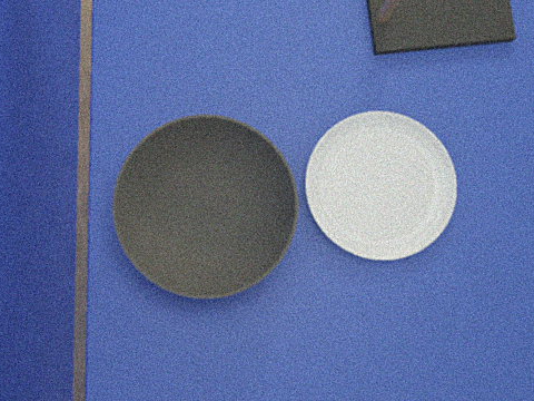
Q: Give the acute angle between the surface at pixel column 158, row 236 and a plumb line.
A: Around 53 deg.
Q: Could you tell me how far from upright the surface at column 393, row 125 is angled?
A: Around 69 deg.
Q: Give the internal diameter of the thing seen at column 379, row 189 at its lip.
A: Around 15.5 centimetres.
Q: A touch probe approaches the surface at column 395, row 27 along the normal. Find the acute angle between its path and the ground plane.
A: Around 90 deg.
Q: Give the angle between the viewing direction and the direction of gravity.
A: Around 10 deg.
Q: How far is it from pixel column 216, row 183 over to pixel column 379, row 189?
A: Around 17.4 centimetres.
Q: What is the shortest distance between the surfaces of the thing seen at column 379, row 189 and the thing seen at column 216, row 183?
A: Around 3.5 centimetres.
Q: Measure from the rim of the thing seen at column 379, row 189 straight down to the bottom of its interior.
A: Around 0.9 centimetres.
